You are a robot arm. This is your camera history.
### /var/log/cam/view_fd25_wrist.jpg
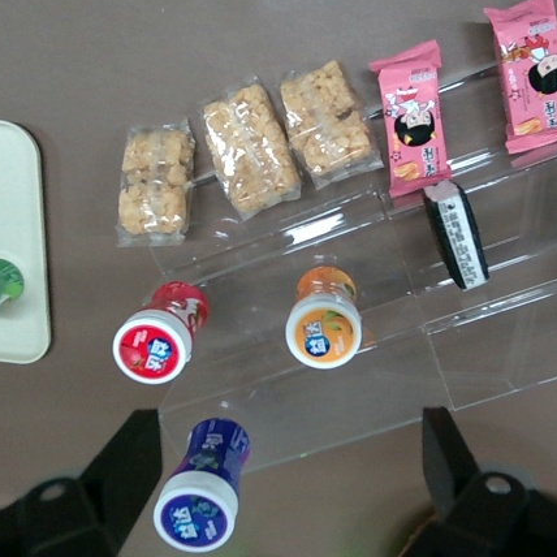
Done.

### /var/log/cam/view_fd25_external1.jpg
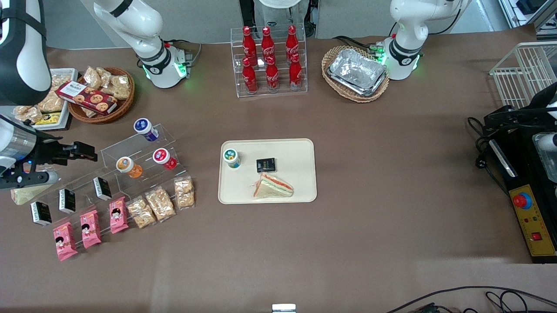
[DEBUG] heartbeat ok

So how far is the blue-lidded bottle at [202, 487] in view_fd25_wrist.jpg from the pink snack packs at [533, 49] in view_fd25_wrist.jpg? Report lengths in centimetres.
Approx. 41.0 cm.
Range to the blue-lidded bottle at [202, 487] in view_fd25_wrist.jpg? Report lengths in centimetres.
Approx. 33.0 cm.
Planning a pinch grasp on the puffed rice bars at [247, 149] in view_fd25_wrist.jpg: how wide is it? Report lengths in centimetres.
Approx. 7.3 cm.
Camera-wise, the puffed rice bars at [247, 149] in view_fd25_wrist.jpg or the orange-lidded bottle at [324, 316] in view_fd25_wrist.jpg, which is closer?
The orange-lidded bottle.
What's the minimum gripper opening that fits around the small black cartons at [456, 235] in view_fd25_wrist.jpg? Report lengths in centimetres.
Approx. 3.0 cm.
